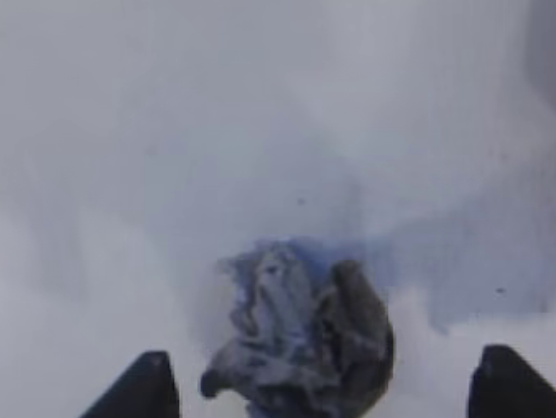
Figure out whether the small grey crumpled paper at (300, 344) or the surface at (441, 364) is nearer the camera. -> small grey crumpled paper at (300, 344)
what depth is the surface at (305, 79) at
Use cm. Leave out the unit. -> 13.7
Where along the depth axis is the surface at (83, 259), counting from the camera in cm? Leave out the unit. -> 14.7
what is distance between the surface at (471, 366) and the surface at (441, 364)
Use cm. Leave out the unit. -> 0.5
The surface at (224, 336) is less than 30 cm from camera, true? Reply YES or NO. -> YES
